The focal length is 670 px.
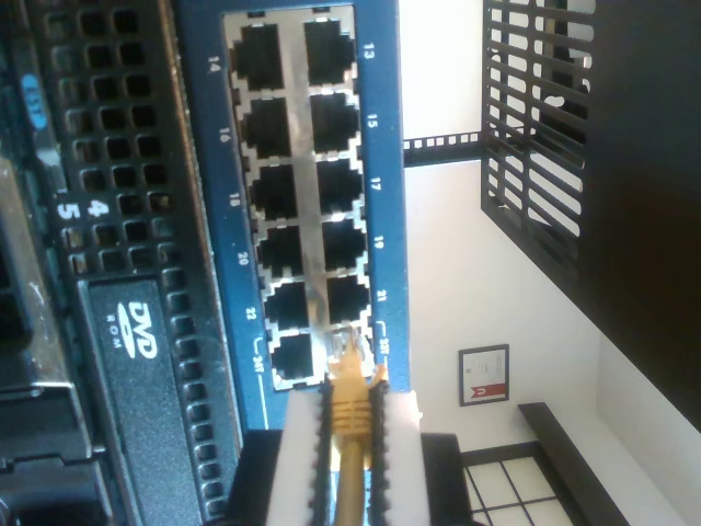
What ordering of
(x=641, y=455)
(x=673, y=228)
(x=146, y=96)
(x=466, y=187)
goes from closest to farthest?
(x=146, y=96)
(x=673, y=228)
(x=466, y=187)
(x=641, y=455)

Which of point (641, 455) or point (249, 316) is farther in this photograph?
point (641, 455)

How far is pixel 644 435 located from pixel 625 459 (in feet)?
1.00

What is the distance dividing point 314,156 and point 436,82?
2916 mm

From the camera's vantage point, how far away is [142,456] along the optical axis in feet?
0.51

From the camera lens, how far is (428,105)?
2.99 metres

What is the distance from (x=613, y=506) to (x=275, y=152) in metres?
4.50

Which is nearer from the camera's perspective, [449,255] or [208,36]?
[208,36]

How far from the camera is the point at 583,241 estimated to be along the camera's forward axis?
1.369ft

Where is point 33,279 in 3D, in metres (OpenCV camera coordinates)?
(-0.064, 0.004, 0.132)

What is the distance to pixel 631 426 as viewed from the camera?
14.709 feet

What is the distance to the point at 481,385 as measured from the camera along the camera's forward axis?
4.95 m

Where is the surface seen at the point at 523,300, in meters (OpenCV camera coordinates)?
(1.130, 0.278, 4.601)

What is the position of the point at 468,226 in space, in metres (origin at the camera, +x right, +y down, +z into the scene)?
(0.705, -0.220, 4.296)

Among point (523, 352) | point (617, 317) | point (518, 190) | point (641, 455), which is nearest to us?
point (617, 317)

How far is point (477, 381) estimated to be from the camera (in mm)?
4930

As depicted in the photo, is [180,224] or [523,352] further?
[523,352]

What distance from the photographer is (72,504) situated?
15.7 centimetres

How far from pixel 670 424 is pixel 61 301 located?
439.9 cm

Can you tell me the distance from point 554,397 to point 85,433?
522.8 centimetres

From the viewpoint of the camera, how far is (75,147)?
12.6cm

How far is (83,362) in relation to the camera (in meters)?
0.14
